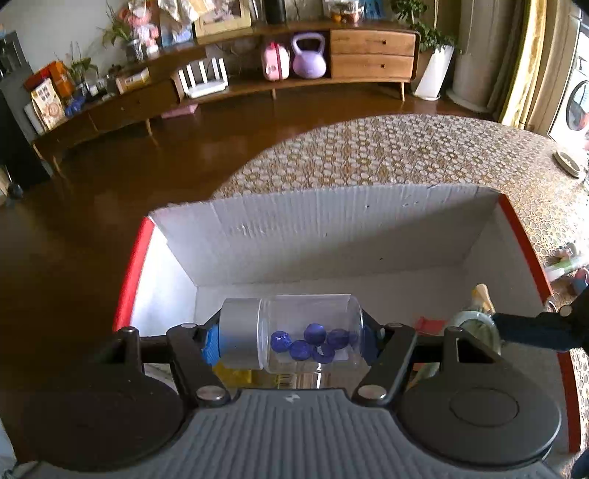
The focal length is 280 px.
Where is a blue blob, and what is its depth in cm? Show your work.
Pixel: (316, 335)
Edge pixels: (304, 331), (326, 336)
Apparent size = sqrt((326 - 304)^2 + (336 - 331)^2) = 23 px
Physical size: about 1.0 cm
Depth = focal length * physical size / apparent size = 280 * 1.0 / 23 = 12.2 cm
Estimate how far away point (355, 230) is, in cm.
20.6
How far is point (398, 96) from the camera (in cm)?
146.4
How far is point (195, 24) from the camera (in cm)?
113.8
